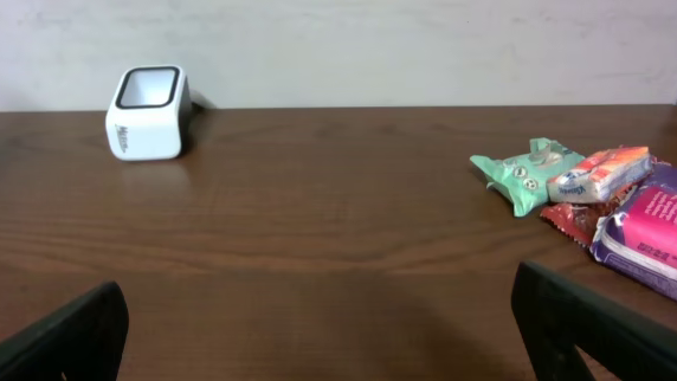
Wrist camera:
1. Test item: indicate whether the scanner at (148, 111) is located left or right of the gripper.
left
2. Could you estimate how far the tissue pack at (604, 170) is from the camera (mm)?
333mm
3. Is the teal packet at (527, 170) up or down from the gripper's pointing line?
down
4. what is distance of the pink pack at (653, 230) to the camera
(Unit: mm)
284mm
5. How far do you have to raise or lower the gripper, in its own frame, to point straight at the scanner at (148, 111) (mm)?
down: 56mm
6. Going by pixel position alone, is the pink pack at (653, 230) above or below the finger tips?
above
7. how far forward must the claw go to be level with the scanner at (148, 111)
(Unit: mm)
359mm
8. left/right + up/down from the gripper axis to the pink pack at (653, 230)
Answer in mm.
right: 257mm; down: 90mm
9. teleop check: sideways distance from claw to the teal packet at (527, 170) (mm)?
right: 217mm
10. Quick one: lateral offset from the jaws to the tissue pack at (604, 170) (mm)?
right: 258mm
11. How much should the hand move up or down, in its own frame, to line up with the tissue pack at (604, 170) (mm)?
down: 71mm
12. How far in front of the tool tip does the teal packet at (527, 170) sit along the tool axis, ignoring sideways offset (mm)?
275mm
